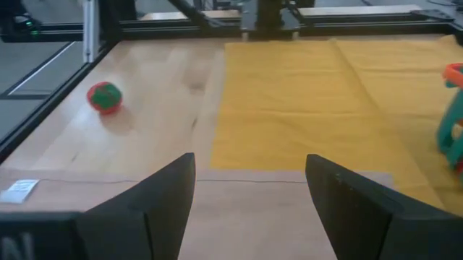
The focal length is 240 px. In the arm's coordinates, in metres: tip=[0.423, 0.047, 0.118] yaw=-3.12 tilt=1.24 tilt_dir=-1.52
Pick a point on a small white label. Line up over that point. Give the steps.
Small white label: at (15, 194)
Going straight down, the gripper lands: below the image
Offset right in the image ≈ -0.246 m
Offset up in the image ≈ 0.072 m
Image right, in the arm's axes = (cos(yaw), sin(yaw)) = (cos(-3.12), sin(-3.12)) = (-1.000, -0.022)
Image up, in the arm's axes = (-sin(yaw), cos(yaw)) = (0.022, -1.000)
Move = offset right × image right + offset up × image up = -0.246 × (-1.000, -0.022) + 0.072 × (0.022, -1.000) = (0.248, -0.067) m
Goal = tip + move = (0.423, 0.047) + (0.248, -0.067) = (0.671, -0.020) m
Length of the move = √(0.248² + (-0.067)²) = 0.257 m
Lined up already (within 0.02 m)? 0.257 ≥ 0.02, so no
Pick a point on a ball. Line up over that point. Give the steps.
Ball: at (103, 94)
Going straight down, the gripper lands: below the image
Offset right in the image ≈ -0.192 m
Offset up in the image ≈ 0.205 m
Image right, in the arm's axes = (cos(yaw), sin(yaw)) = (cos(-3.12), sin(-3.12)) = (-1.000, -0.022)
Image up, in the arm's axes = (-sin(yaw), cos(yaw)) = (0.022, -1.000)
Move = offset right × image right + offset up × image up = -0.192 × (-1.000, -0.022) + 0.205 × (0.022, -1.000) = (0.197, -0.201) m
Goal = tip + move = (0.423, 0.047) + (0.197, -0.201) = (0.620, -0.154) m
Length of the move = √(0.197² + (-0.201)²) = 0.281 m
Lined up already (within 0.02 m)? 0.281 ≥ 0.02, so no
